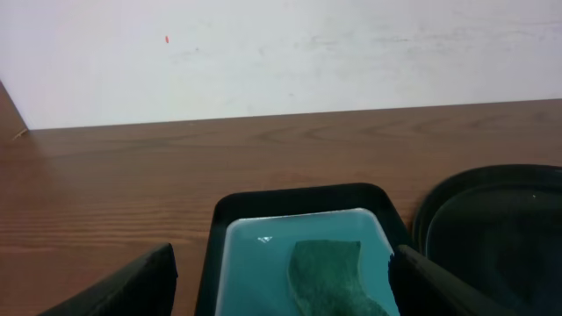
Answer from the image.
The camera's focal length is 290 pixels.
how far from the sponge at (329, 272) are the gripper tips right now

About 16.4 cm

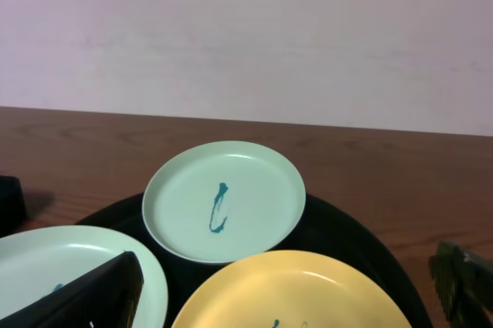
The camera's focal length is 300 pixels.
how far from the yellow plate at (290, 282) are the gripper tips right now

About 19.0 cm

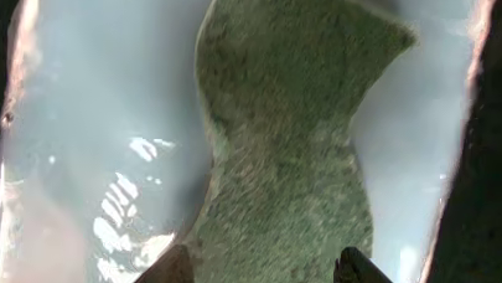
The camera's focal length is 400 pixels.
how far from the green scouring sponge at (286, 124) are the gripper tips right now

About 5.3 cm

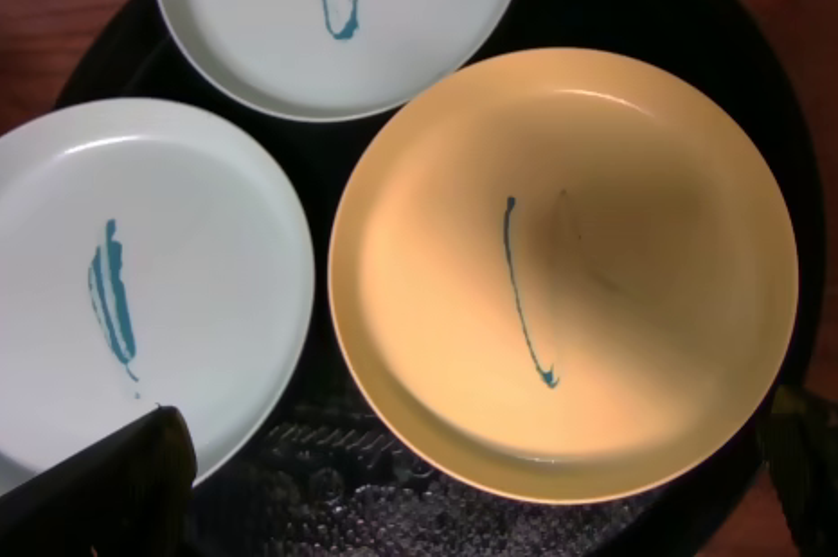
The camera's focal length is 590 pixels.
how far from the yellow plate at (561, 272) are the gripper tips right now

About 15.8 cm

